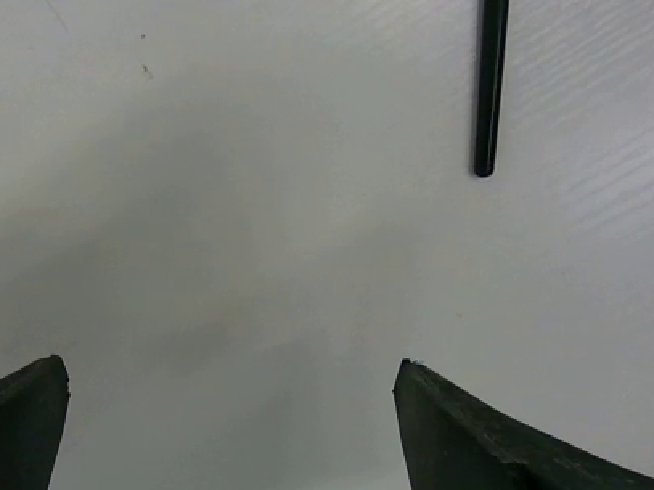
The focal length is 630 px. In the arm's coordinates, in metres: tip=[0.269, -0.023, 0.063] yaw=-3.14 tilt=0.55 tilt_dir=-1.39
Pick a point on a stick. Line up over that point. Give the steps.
Stick: pixel (494, 39)
Going straight down, the gripper lands at: (255, 293)
Offset right in the picture ≈ 0.065 m
Offset up in the picture ≈ 0.075 m
Picture right, in the arm's axes = (cos(yaw), sin(yaw)) = (cos(-3.14), sin(-3.14)) = (-1.000, -0.002)
Picture up, in the arm's axes = (-sin(yaw), cos(yaw)) = (0.002, -1.000)
Move = offset right × picture right + offset up × picture up = 0.065 × (-1.000, -0.002) + 0.075 × (0.002, -1.000) = (-0.065, -0.075) m
New position = tip + move = (0.269, -0.023) + (-0.065, -0.075) = (0.204, -0.098) m
Length of the move = √((-0.065)² + (-0.075)²) = 0.099 m
Already lined up (within 0.02 m)? 0.099 ≥ 0.02, so no
